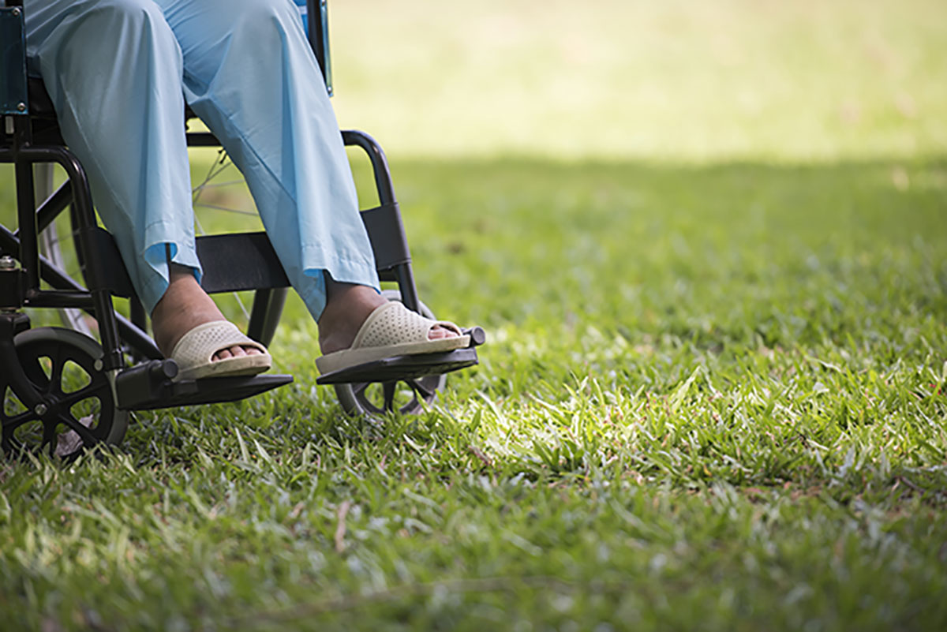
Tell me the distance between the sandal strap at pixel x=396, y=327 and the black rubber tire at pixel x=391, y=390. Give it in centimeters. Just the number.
29
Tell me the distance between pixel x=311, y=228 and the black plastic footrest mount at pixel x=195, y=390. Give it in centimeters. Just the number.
29
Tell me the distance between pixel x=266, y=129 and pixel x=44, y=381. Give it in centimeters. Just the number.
49
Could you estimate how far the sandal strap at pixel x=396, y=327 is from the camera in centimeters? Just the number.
185
